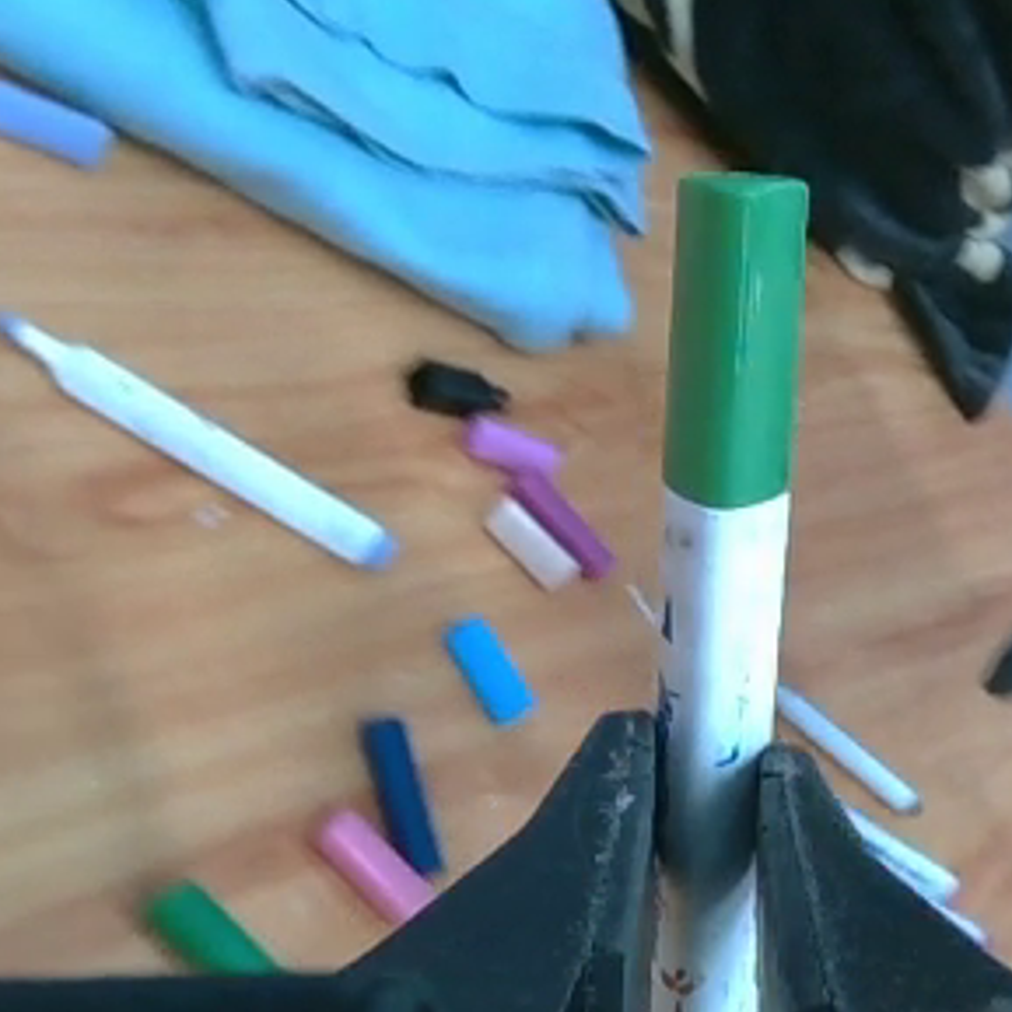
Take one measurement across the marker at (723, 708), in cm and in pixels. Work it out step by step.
Actual span ≈ 1.2 cm
Edges: (660, 705), (775, 711)
Span in pixels = √((775 - 660)² + (711 - 705)²) = 115 px
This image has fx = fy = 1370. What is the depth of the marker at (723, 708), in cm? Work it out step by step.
Depth = focal length × actual span / span in pixels = 1370 × 1.2 / 115 = 14.3 cm
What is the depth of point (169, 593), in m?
0.330
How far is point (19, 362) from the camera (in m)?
0.328
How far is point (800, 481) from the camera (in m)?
0.566
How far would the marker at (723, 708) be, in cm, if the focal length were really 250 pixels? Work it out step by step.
Depth = focal length × actual span / span in pixels = 250 × 1.2 / 115 = 2.6 cm
